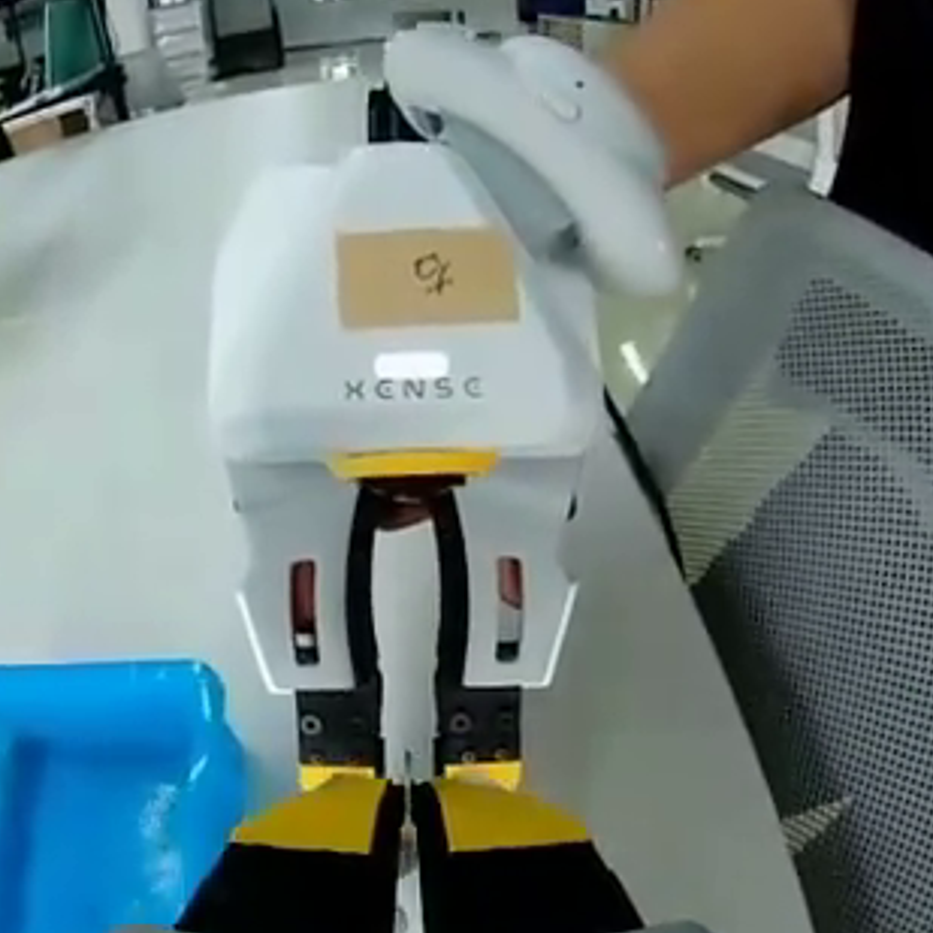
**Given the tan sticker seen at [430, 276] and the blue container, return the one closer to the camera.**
the tan sticker

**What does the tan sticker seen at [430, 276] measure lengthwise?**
25 mm

